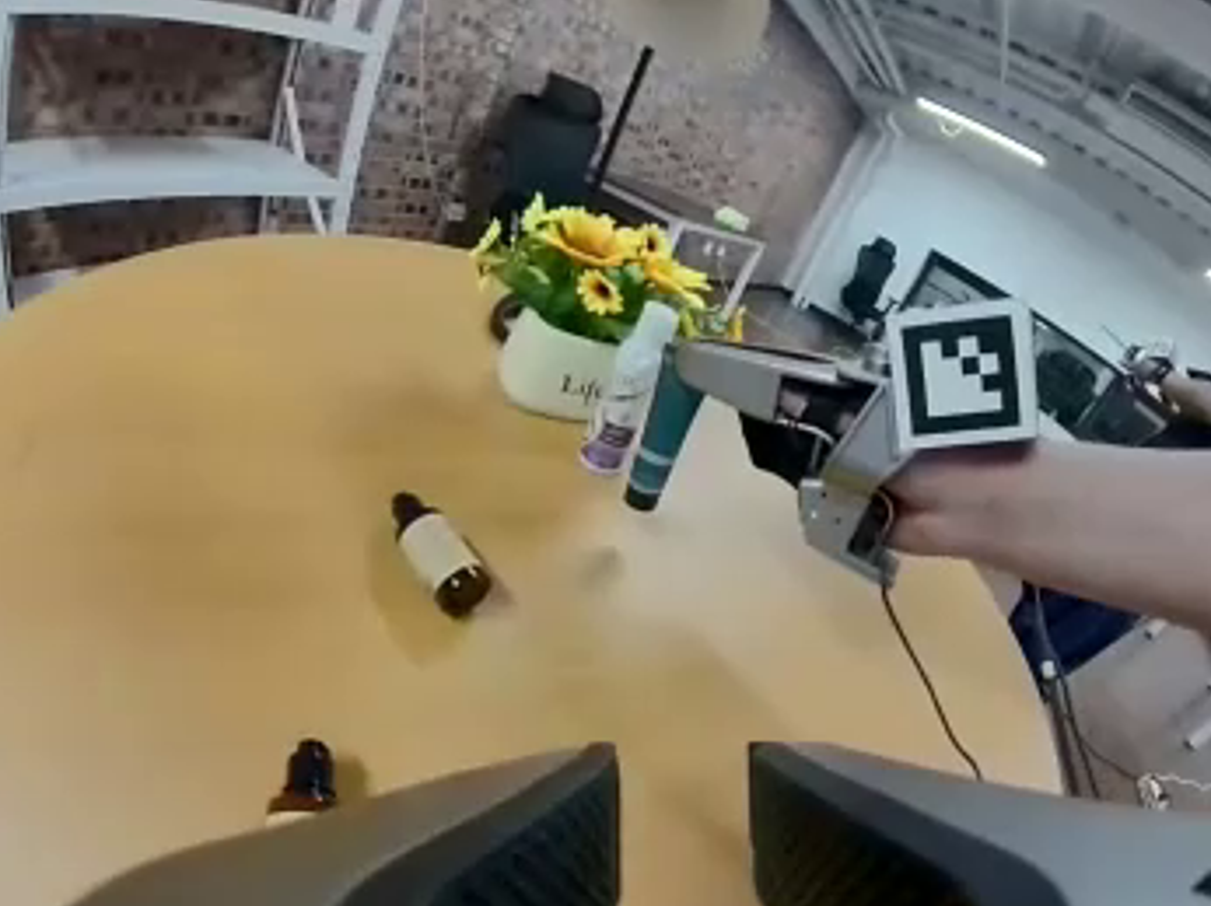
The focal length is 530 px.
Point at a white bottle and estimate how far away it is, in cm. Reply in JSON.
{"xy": [614, 425], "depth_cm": 40.3}
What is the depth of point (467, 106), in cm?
204.9
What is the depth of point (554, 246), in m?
0.393
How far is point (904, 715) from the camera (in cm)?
34.2
